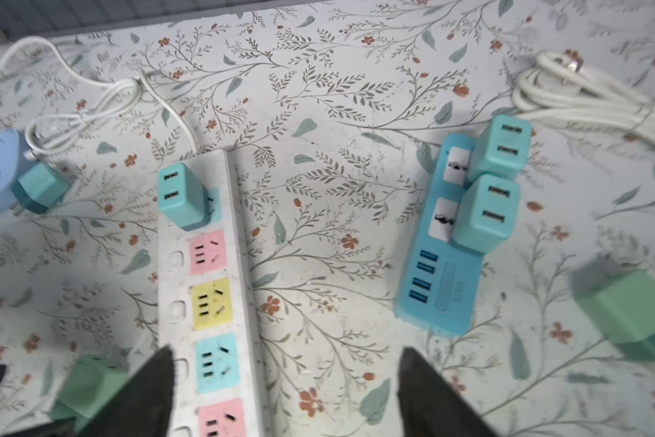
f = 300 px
After mirroring the image left-to-right, is the teal plug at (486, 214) on the right or left side? Answer: Left.
Scanning the gripper left-to-right across the camera view, does it line up with the teal plug after or before crossing where it is now? Answer: After.
Scanning the image from right to left, would you reach the white power strip before or after the gripper? Answer: After.
